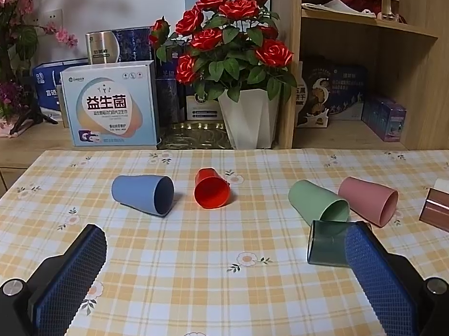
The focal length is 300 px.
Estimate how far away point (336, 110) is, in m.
1.013
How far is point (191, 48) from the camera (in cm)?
66.7
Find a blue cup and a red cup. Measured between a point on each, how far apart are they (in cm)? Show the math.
Blue cup: at (143, 192), depth ≈ 50.0 cm
Red cup: at (210, 190), depth ≈ 57.7 cm
Gap across the image ≈ 11.4 cm
Depth gap = 57.7 - 50.0 = 7.7 cm
Straight-line distance = sqrt(gap across the image^2 + depth gap^2) = sqrt(11.4^2 + 7.7^2) = 13.8 cm
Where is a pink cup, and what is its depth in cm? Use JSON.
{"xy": [374, 201], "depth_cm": 47.0}
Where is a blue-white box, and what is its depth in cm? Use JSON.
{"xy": [109, 99], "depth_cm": 79.2}
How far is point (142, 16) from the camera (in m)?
0.968
